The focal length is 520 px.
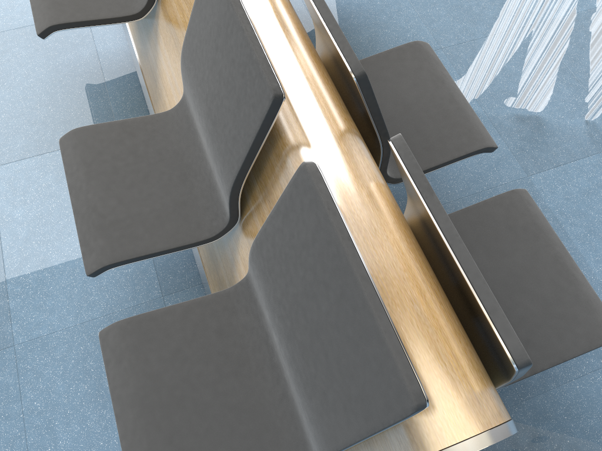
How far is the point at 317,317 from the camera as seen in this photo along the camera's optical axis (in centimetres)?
101

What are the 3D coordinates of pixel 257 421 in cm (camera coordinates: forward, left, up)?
(126, 10, -47)

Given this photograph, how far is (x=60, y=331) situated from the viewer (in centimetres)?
173

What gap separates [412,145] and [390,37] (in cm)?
99

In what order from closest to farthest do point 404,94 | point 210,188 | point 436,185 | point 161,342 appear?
1. point 161,342
2. point 210,188
3. point 404,94
4. point 436,185

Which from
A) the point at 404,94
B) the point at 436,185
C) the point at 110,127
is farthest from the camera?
the point at 436,185

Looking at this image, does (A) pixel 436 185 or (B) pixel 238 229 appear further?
(A) pixel 436 185

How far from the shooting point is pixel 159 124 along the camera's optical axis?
1660 mm

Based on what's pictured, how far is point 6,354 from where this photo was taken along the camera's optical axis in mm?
1684

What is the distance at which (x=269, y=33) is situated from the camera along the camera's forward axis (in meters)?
1.30

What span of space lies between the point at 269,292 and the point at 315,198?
0.30 meters

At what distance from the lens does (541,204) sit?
202cm

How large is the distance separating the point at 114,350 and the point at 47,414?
51cm

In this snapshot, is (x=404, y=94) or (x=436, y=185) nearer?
(x=404, y=94)

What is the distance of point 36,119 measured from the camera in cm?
213

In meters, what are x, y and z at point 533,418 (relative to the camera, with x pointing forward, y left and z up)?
(1.65, -0.73, -0.61)

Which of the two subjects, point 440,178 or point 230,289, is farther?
point 440,178

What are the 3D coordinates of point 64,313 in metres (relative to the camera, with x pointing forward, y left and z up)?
(1.75, 0.80, -0.30)

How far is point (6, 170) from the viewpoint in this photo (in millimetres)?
2008

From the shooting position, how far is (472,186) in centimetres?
205

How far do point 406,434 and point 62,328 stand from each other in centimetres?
127

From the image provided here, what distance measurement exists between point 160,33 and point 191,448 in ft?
4.68

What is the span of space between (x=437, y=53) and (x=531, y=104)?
0.48m
